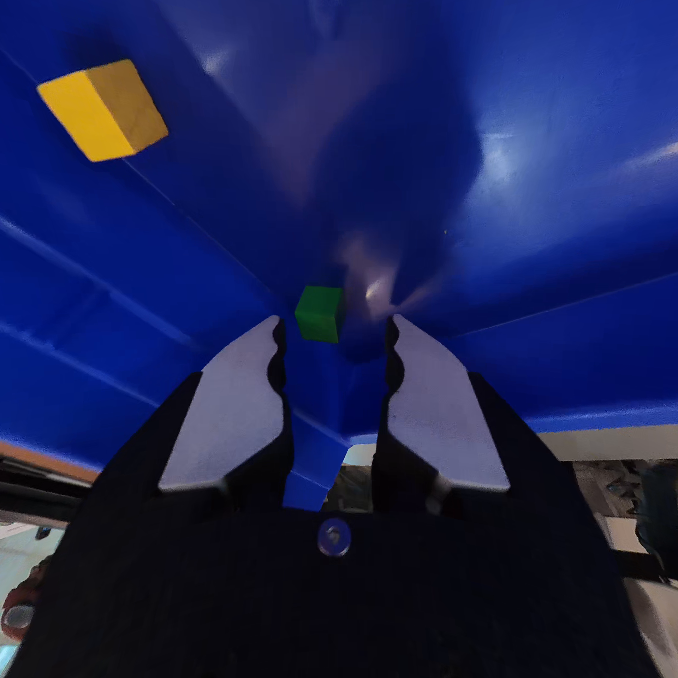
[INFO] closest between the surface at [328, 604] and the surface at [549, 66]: the surface at [328, 604]
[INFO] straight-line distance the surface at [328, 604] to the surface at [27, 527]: 0.812 m
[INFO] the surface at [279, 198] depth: 0.115 m
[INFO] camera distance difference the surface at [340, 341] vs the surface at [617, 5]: 0.113 m
